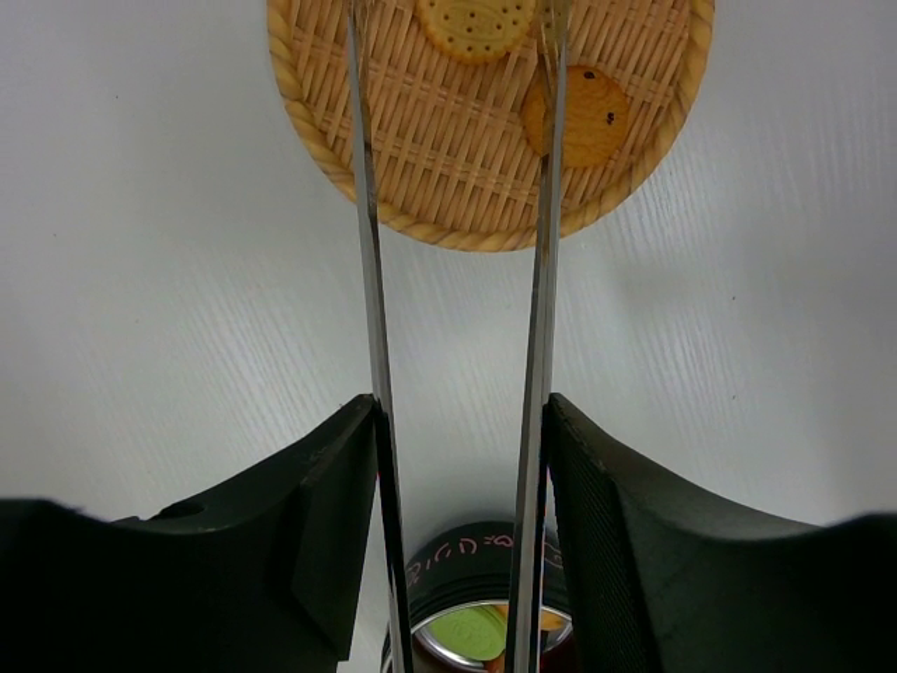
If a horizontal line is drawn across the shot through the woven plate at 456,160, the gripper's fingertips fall below it.
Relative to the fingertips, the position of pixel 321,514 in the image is lower.
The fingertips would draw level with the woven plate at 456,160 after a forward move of 134mm.
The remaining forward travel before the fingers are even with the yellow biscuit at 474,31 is 155mm.
